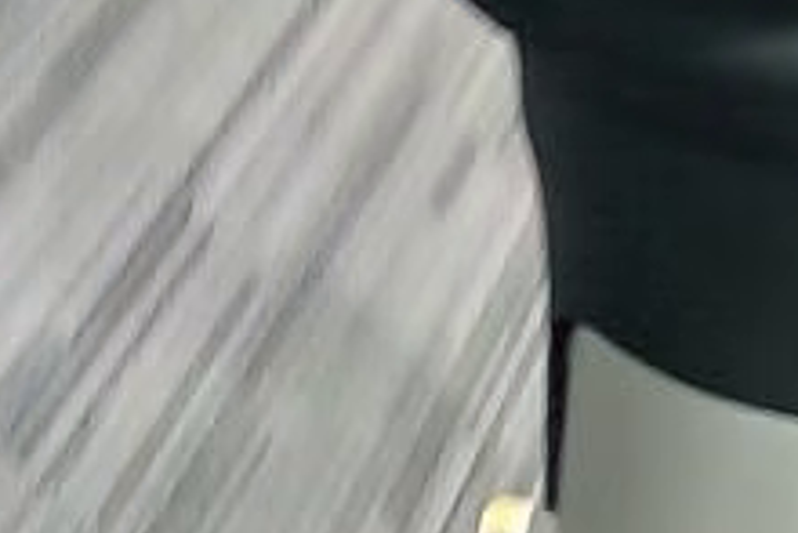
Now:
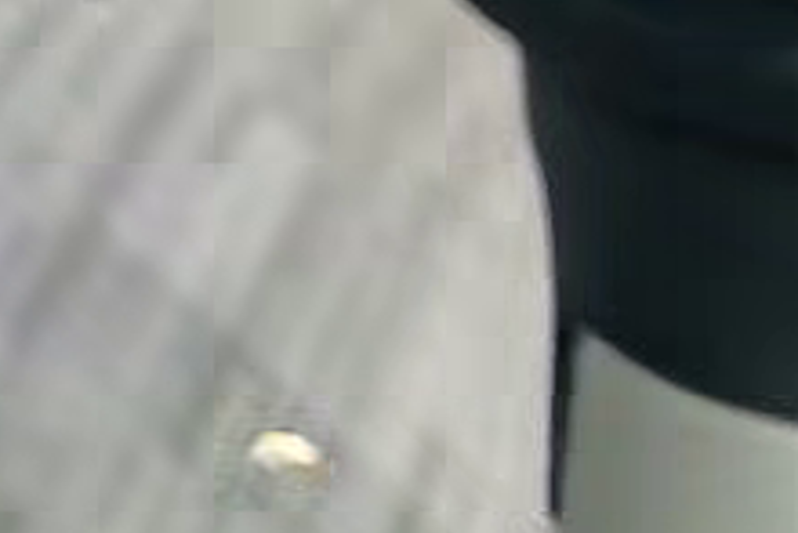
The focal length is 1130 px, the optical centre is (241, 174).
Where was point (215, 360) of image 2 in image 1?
[434, 422]
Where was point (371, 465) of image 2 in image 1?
out of view
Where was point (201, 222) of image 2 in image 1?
[424, 282]
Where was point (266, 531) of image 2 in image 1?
out of view
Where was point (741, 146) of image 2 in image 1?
on the gripper
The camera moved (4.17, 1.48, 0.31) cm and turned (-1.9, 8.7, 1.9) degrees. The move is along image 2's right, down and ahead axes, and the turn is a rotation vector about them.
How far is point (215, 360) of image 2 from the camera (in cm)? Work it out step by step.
Same point in image 1: (434, 422)
Lens distortion: small
Without the rotation = (434, 422) rotated by (1.9, -8.7, -1.9) degrees = (267, 376)
Parallax in x = 267 - 215 = 52 px
Pixels from centre = 267 - 241 = 26 px
Depth = (focal length * move right - pixels from centre * move ahead) / parallax = (1130 * 4.17 - 26 * 0.31) / 52 = (4712.1 - 8.06) / 52 = 4704.04 / 52 = 90.5 cm
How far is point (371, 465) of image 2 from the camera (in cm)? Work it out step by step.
Same point in image 1: out of view, so can't triangulate
Depth by eye ≈ 99.2 cm
